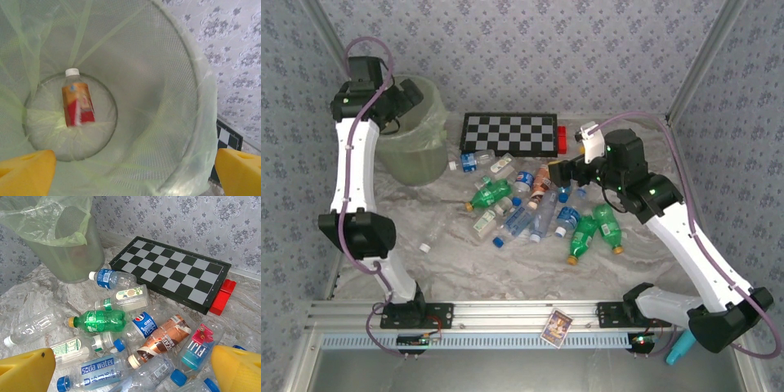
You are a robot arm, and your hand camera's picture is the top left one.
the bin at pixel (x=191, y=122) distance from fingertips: 4.1 in
